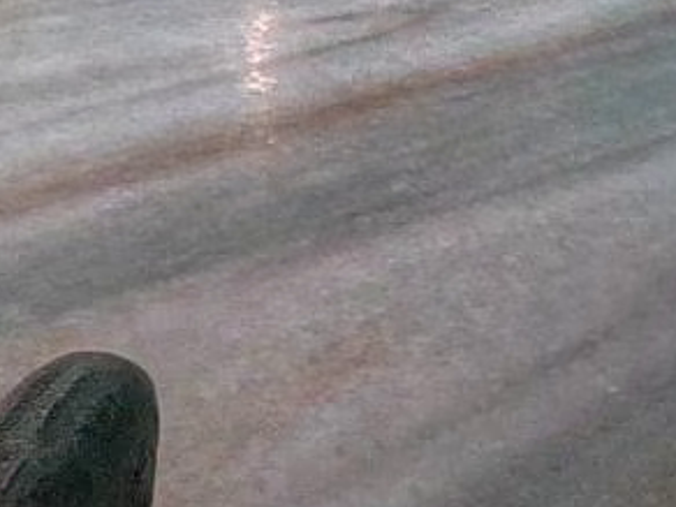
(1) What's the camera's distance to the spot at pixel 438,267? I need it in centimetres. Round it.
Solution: 13 cm
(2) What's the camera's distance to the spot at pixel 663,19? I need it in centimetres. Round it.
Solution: 18 cm
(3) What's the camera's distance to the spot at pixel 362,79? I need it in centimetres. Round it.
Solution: 17 cm
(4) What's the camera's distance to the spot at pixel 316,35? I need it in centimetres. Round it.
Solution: 18 cm
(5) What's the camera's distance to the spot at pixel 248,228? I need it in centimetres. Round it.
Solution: 14 cm
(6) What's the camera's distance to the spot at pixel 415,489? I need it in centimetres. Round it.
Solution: 10 cm
